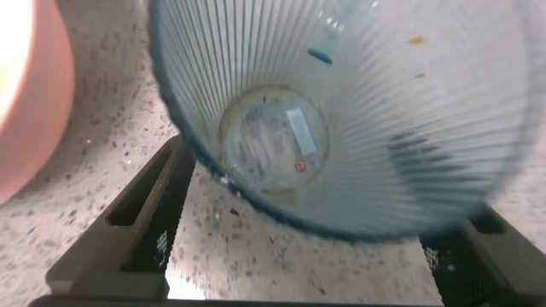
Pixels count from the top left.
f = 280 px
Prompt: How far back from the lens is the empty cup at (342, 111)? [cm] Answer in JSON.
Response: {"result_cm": 14.9}

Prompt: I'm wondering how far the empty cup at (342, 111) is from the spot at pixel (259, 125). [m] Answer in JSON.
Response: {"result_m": 0.046}

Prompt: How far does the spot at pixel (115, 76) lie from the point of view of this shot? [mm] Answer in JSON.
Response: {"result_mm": 151}

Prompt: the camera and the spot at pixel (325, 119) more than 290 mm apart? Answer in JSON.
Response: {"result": false}

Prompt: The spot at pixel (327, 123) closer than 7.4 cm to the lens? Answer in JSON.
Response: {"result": false}

